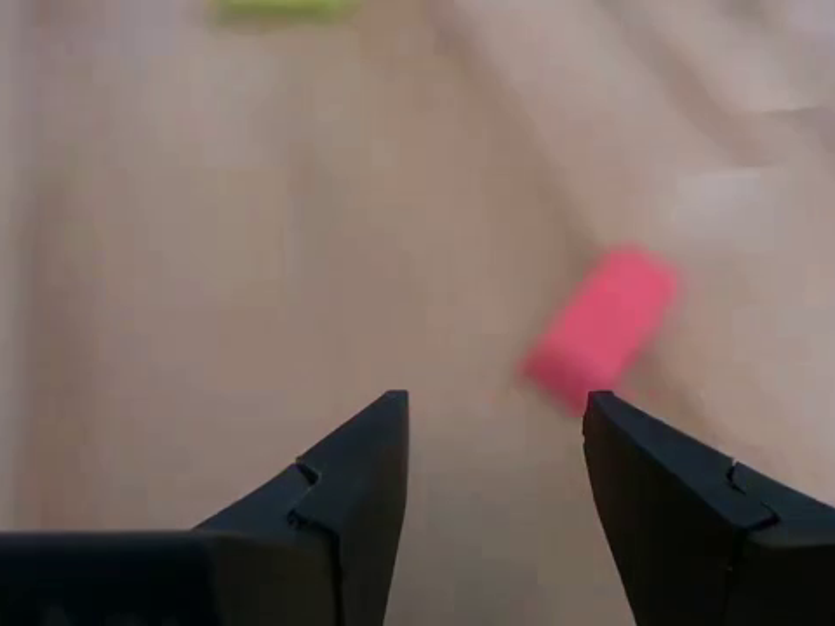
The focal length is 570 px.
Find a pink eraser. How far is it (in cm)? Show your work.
Position in the image: (601, 326)
Endpoints: (571, 300), (637, 353)
Size in pixels = √((637 - 571)² + (353 - 300)²) = 85 px
True size ≈ 2.1 cm
Depth = focal length × true size / size in pixels = 570 × 2.1 / 85 = 14.1 cm
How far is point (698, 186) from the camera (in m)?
0.185
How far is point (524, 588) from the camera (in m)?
0.107
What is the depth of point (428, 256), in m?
0.148
